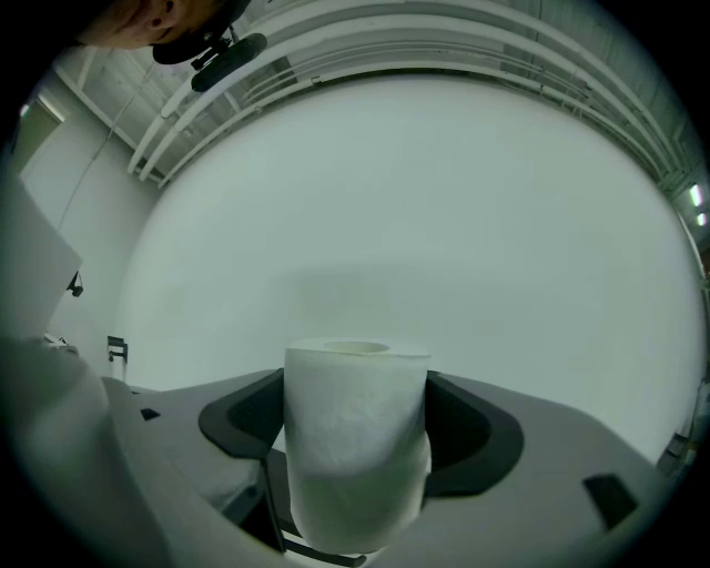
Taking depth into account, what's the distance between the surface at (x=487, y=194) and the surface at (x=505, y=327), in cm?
22.2 cm
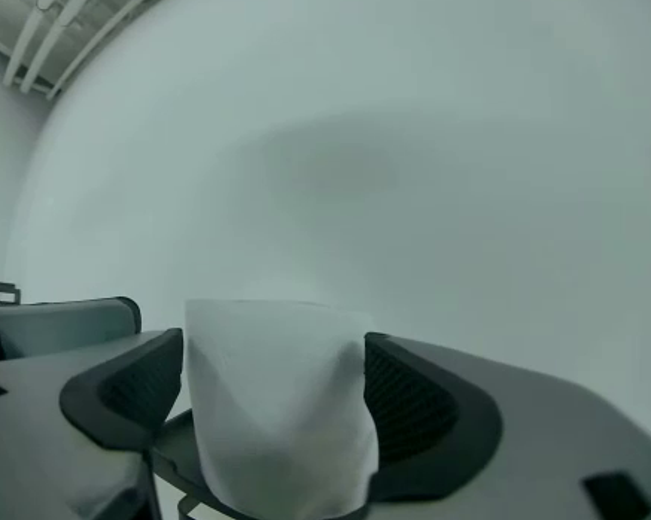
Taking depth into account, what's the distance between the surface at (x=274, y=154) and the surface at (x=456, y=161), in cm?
18.1 cm
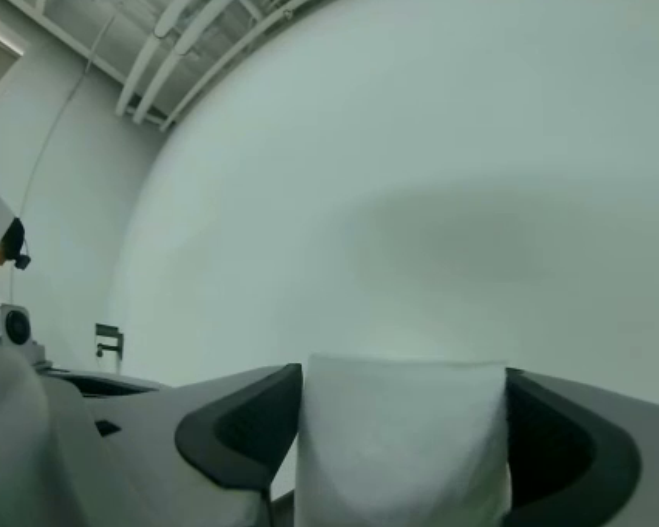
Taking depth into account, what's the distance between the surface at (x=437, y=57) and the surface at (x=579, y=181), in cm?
27.5 cm
